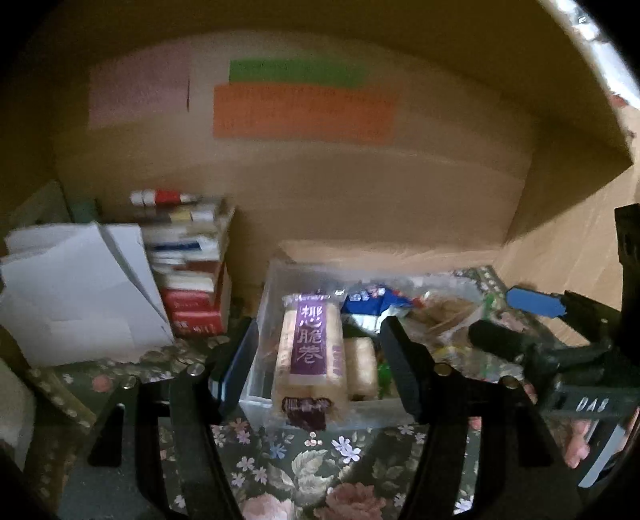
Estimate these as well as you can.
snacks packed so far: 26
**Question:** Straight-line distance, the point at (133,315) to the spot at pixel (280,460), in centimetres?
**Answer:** ~19.1 centimetres

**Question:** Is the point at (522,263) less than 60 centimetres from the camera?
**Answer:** yes

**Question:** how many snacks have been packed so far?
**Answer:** 26 snacks

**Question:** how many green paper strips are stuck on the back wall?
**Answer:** there is one green strip.

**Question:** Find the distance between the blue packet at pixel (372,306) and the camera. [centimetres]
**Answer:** ~22.5 centimetres

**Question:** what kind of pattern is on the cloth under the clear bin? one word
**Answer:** floral

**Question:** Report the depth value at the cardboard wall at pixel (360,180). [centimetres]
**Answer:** ~29.3 centimetres

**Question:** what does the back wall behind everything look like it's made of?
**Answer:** it looks like it's made of brown cardboard.

